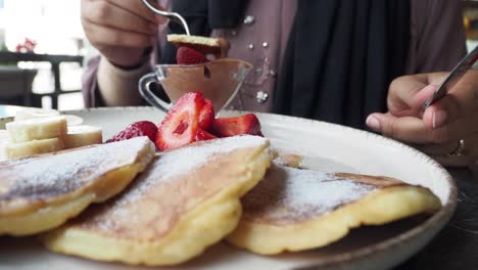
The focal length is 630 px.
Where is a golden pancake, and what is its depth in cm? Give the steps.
Position in the image: (171, 206)
Edge pixels: (54, 251), (269, 156)
Span in the image = √((269 − 54)² + (251 − 156)²) = 235 px
Physical span ≈ 8.7 cm
Distance = focal length × physical span / span in the image = 630 × 8.7 / 235 = 23.3 cm
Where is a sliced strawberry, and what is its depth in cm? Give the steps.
Position in the image: (180, 123)
Edge pixels: (162, 149), (199, 93)
Span in the image = √((199 − 162)² + (149 − 93)²) = 67 px
Physical span ≈ 3.6 cm
Distance = focal length × physical span / span in the image = 630 × 3.6 / 67 = 33.9 cm
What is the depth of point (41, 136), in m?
0.331
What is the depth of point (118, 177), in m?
0.252
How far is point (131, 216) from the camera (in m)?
0.238
